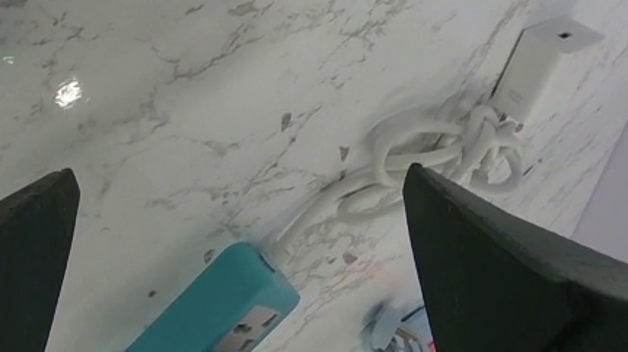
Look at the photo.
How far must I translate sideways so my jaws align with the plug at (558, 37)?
Right 7.8 inches
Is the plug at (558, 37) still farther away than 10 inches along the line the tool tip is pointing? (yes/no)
No
